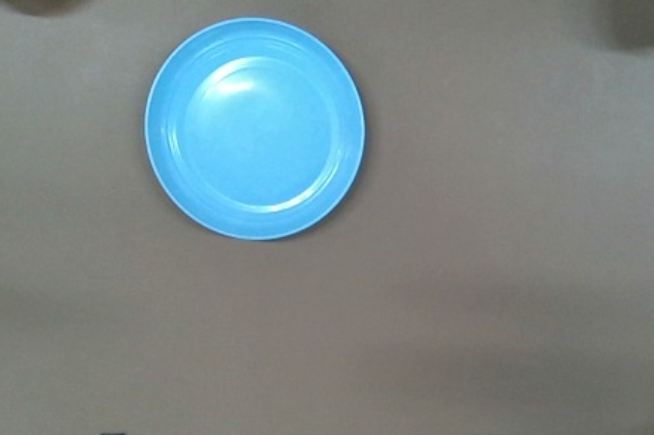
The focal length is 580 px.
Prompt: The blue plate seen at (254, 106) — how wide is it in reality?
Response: 19.9 cm

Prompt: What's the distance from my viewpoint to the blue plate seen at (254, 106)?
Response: 53.6 cm

